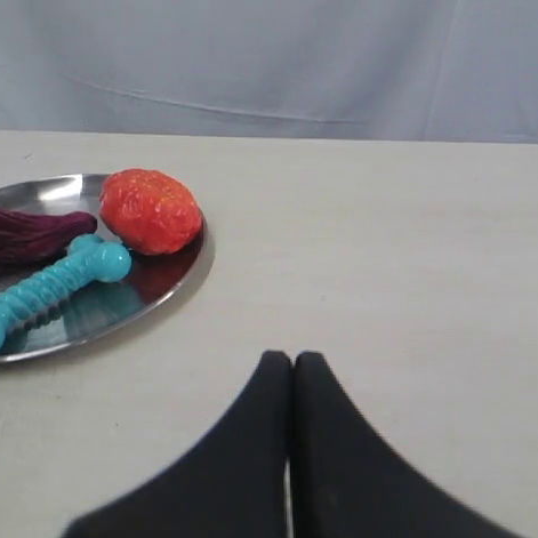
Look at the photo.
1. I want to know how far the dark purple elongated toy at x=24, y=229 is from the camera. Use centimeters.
The range from the camera to the dark purple elongated toy at x=24, y=229 is 46.1 centimeters.
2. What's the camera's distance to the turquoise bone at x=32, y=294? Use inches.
In camera coordinates, the turquoise bone at x=32, y=294 has a depth of 16.0 inches.
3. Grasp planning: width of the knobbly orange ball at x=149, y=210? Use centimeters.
The width of the knobbly orange ball at x=149, y=210 is 8.4 centimeters.
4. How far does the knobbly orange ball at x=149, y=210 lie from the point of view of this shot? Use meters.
The knobbly orange ball at x=149, y=210 has a depth from the camera of 0.463 meters.
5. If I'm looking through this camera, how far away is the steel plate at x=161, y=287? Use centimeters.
Relative to the camera, the steel plate at x=161, y=287 sits at a depth of 43.8 centimeters.
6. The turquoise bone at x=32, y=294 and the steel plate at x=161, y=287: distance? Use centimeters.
The 3D distance between the turquoise bone at x=32, y=294 and the steel plate at x=161, y=287 comes to 9.1 centimeters.
